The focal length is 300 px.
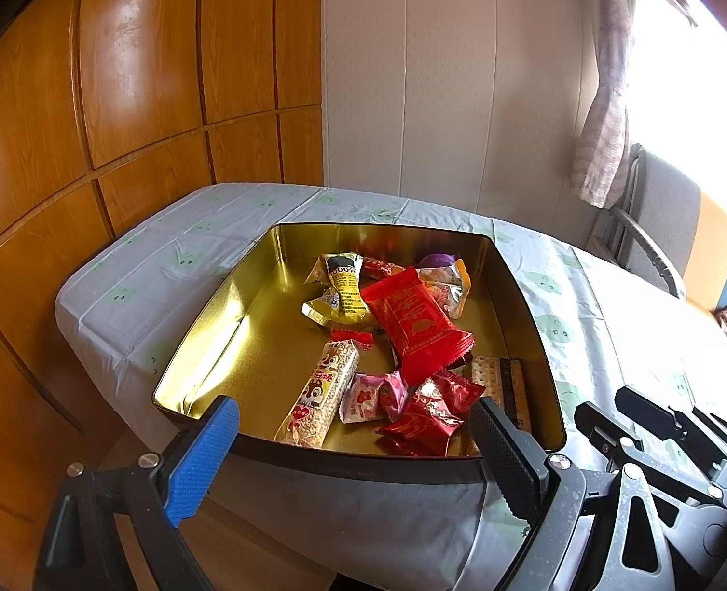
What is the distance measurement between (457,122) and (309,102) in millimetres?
677

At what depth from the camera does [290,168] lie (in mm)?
1200

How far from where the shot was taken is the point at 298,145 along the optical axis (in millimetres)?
1204

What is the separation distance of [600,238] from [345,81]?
1414 millimetres

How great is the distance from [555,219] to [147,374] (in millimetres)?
1551

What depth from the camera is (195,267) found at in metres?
0.375

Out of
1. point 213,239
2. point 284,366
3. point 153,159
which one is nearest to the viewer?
point 284,366

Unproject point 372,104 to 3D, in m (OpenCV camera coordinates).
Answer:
(0.049, -0.908, 1.197)

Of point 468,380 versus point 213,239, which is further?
point 213,239

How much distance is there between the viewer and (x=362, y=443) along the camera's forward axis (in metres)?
0.192

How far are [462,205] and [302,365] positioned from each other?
4.350 ft

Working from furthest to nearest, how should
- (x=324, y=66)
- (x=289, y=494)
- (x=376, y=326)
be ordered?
1. (x=324, y=66)
2. (x=376, y=326)
3. (x=289, y=494)

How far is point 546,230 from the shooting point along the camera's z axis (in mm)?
1233

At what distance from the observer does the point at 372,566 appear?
0.123 m

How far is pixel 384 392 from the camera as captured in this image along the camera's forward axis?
19.9 centimetres

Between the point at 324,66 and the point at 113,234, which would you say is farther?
the point at 324,66

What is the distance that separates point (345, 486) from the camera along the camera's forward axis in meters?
0.166

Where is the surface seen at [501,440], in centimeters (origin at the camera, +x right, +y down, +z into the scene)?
(4.4, 4.5, 7.8)

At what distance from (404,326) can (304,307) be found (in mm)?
100

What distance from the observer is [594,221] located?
3.550 feet

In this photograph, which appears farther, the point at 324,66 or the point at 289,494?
the point at 324,66

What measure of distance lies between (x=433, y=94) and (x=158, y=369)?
4.554 feet

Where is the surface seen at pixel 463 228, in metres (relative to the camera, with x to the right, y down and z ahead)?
(0.166, -0.111, 0.465)
